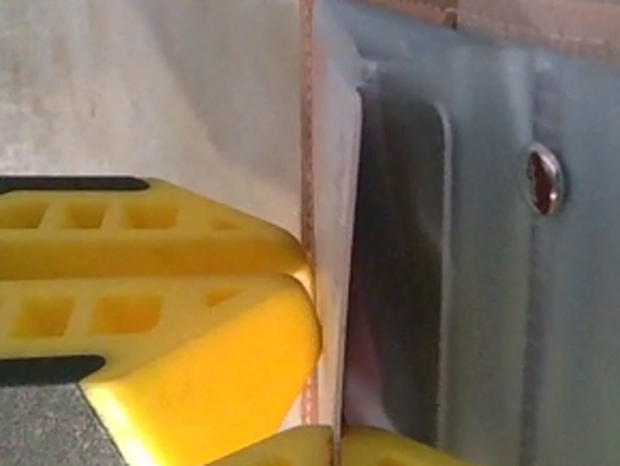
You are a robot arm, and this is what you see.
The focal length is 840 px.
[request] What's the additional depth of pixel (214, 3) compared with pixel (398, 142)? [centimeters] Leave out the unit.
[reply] 5.2
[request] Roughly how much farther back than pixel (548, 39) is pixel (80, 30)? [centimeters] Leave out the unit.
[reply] 17.1
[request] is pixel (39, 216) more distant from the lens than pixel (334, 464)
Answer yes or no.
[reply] Yes
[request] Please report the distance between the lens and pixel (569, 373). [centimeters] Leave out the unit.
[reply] 10.3
